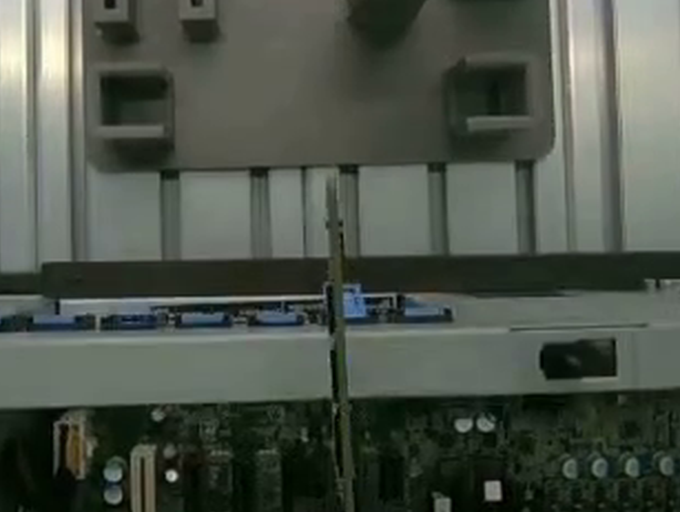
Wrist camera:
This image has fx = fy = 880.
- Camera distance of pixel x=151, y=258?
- ~0.383 meters.
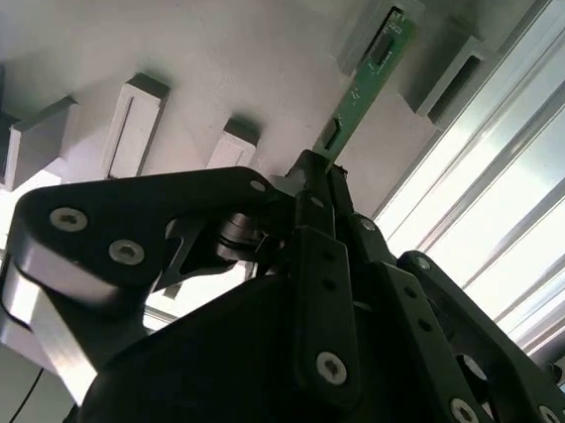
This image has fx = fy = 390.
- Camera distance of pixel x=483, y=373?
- ~0.098 meters.
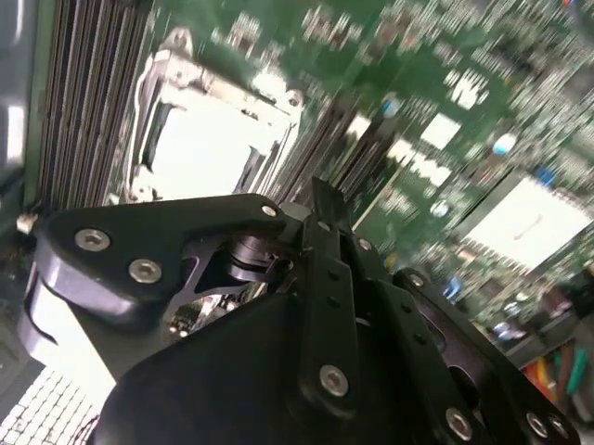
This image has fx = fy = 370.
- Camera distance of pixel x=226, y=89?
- ~0.167 meters.
